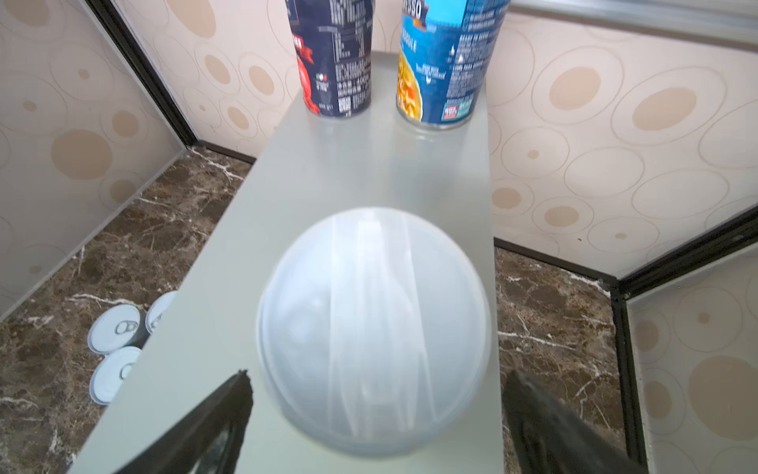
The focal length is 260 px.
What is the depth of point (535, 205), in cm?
54.1
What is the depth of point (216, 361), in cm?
15.2
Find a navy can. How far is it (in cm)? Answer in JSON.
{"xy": [448, 35], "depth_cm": 19.8}
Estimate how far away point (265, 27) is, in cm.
46.9
